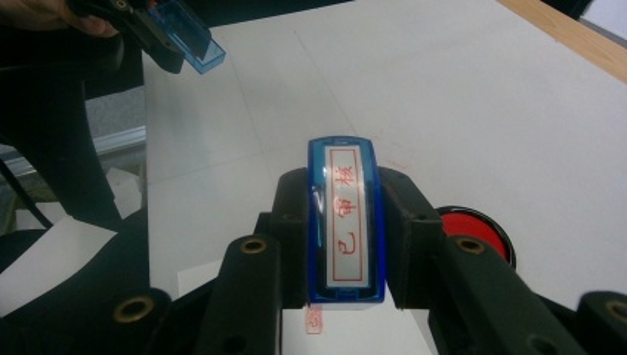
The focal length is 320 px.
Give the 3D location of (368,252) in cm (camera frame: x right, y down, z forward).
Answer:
(1.5, 2.0, 8.4)

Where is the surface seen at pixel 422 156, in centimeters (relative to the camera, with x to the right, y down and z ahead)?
(10.1, -1.9, 29.6)

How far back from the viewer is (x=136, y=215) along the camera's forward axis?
36.2cm

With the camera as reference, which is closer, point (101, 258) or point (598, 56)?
point (101, 258)

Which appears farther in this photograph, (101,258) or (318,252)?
(101,258)

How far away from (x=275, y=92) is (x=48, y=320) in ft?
0.91

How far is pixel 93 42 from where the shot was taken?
0.29 m

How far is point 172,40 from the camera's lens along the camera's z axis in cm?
21.1

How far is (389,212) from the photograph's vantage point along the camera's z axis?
3.34 inches

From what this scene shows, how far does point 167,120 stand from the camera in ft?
1.11

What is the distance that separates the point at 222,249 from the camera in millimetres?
247

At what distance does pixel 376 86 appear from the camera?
0.36m

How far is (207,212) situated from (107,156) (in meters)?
1.17

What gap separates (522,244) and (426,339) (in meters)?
0.11

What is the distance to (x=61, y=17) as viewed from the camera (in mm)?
219

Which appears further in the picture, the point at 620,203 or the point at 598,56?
the point at 598,56

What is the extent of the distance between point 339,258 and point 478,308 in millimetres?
37

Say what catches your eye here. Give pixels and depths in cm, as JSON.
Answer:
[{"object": "blue rectangular stamp", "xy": [348, 222], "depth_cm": 8.6}]
